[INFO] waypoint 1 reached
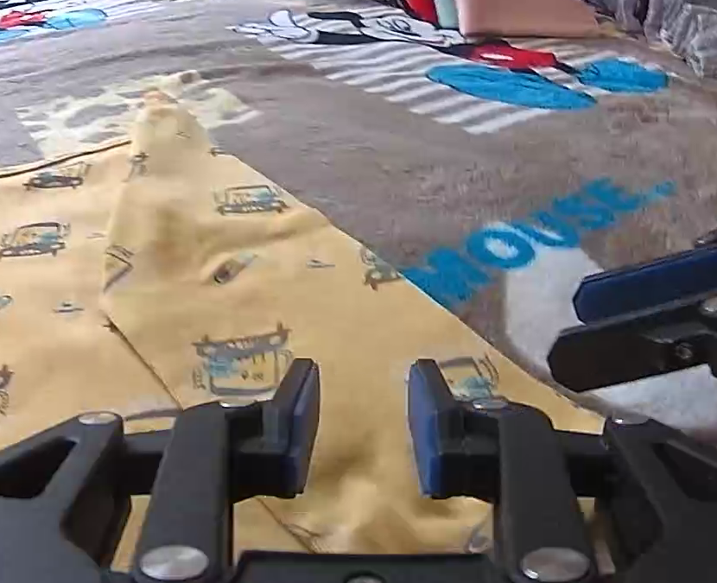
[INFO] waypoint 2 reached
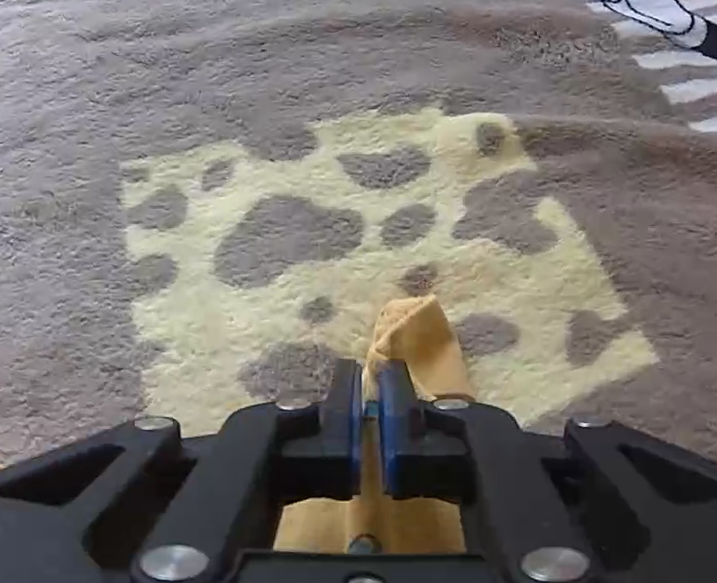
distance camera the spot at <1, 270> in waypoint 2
7.3 inches.
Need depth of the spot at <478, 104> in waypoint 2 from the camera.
9.2 inches.
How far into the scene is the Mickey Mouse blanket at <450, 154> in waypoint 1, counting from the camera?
13.5 inches.
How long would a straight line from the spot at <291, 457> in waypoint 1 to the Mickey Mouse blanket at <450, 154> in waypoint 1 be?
10.7 inches.
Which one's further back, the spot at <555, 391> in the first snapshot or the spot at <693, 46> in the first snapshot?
The spot at <693, 46> in the first snapshot.
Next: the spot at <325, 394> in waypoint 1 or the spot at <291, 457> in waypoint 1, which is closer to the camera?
The spot at <291, 457> in waypoint 1.
